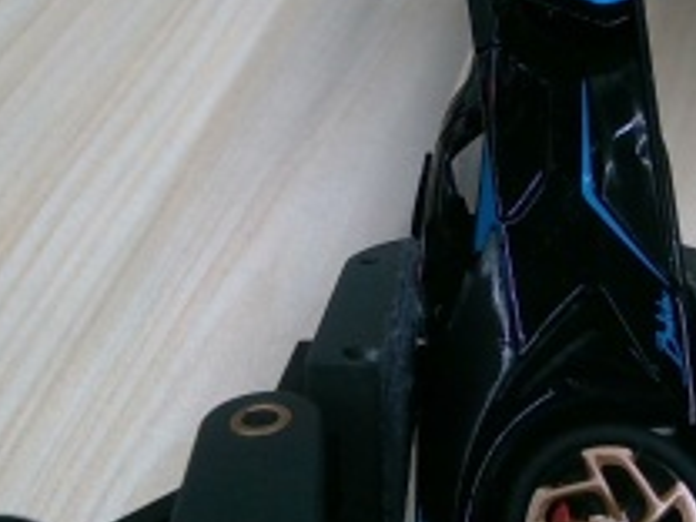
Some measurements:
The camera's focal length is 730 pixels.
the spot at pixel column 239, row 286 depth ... 16.0 cm.
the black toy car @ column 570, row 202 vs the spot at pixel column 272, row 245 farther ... The spot at pixel column 272, row 245.
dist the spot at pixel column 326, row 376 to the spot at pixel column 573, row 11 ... 5.8 cm.
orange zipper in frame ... No.
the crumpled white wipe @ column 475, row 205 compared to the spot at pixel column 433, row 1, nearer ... Crumpled white wipe not found.
